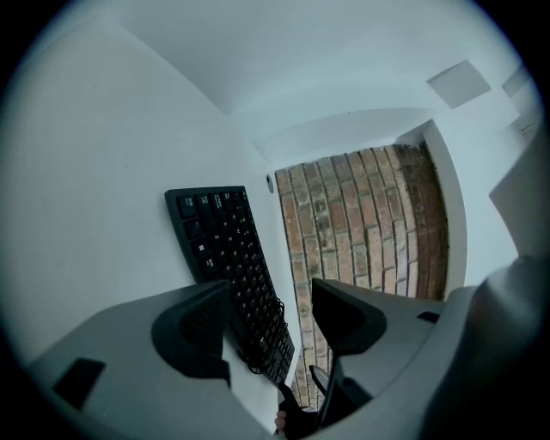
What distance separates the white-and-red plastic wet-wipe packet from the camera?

not visible

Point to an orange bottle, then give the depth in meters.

no orange bottle visible

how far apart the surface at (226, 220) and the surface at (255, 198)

about 0.193 m

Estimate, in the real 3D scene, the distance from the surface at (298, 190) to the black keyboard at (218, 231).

about 0.479 m

